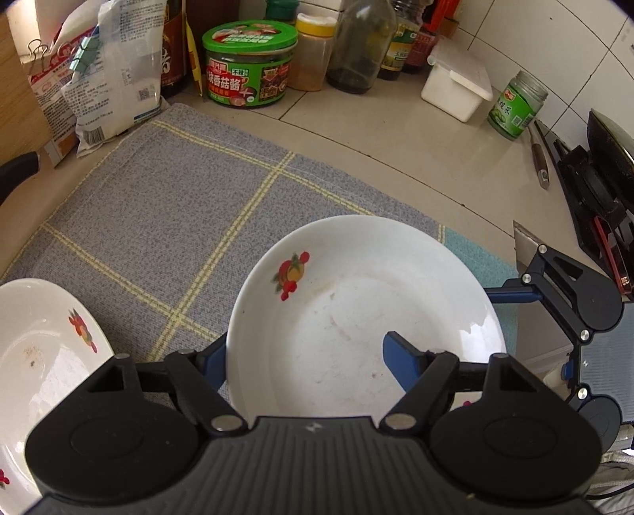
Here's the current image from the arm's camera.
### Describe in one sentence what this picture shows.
A black robotic gripper with blue-tipped fingers is over a white plate with a fruit design on a tiled kitchen counter, with another plate, a grey cloth, and jars and bottles nearby.

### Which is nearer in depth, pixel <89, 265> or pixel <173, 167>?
pixel <89, 265>

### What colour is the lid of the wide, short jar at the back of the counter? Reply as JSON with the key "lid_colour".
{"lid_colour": "green"}

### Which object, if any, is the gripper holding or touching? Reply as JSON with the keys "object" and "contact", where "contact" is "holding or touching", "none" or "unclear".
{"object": "white plate with fruit design", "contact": "unclear"}

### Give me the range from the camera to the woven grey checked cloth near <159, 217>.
~0.203 m

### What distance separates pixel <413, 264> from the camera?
~0.186 m

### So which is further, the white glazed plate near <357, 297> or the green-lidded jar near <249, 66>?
the green-lidded jar

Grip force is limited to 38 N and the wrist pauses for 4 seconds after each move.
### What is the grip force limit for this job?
38 N

